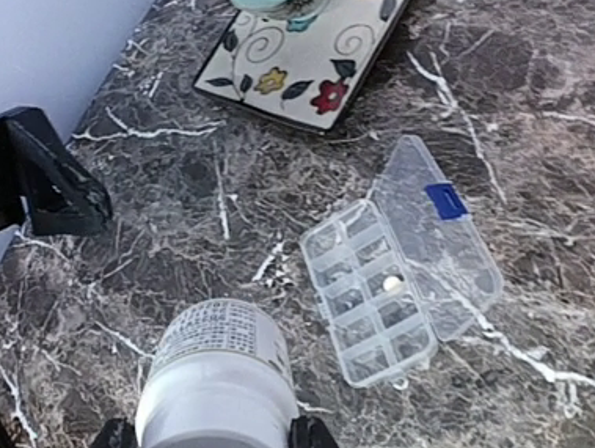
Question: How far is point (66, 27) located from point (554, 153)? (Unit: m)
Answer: Roughly 0.664 meters.

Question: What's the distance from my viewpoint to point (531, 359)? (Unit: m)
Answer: Point (531, 359) sits about 0.309 meters away.

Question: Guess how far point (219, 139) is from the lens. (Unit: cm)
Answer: Looks like 53.5 centimeters.

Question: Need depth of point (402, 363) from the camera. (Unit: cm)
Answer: Its depth is about 34.0 centimeters.

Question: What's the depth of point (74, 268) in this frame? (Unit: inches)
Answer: I'd estimate 22.6 inches.

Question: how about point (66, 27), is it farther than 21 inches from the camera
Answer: Yes.

